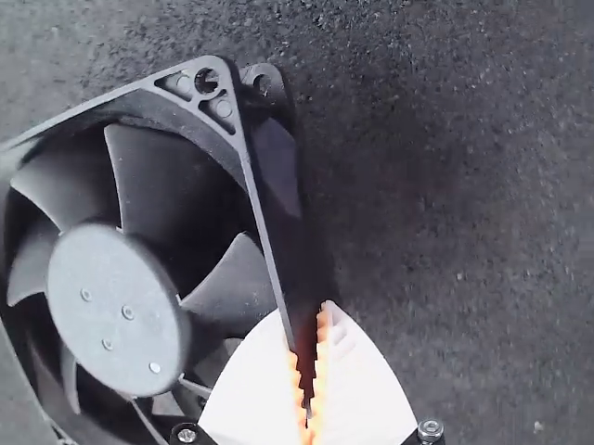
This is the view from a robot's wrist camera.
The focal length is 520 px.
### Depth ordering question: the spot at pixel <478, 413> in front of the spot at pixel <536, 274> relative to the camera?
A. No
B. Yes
A

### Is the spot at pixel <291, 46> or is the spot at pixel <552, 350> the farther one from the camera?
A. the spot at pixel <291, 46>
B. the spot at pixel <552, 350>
B

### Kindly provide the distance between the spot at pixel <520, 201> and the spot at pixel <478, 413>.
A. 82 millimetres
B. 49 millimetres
A

